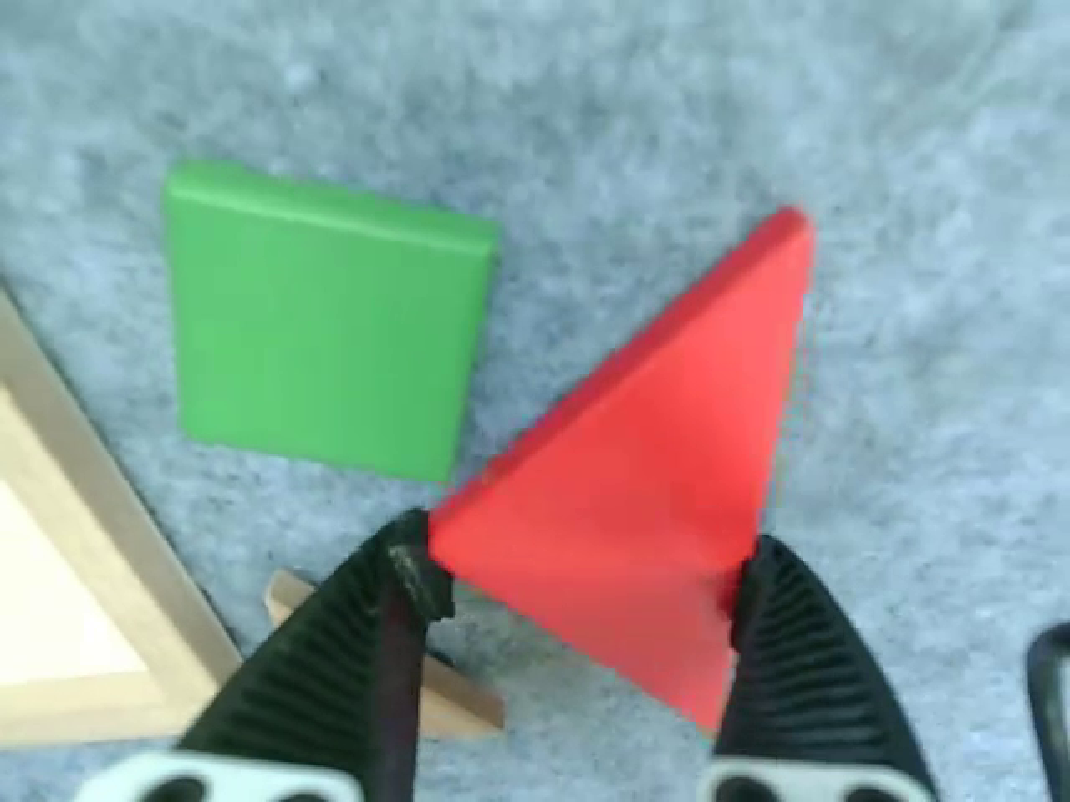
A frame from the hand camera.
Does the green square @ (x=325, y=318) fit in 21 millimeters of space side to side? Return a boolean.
False
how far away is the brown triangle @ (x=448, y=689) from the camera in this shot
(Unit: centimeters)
It's about 13.0 centimeters away.
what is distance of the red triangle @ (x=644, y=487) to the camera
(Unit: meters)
It's roughly 0.100 meters from the lens.
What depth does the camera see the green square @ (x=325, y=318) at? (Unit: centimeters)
Approximately 8.6 centimeters.
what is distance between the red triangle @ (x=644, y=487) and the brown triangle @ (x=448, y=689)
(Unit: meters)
Around 0.057 meters, point to point.
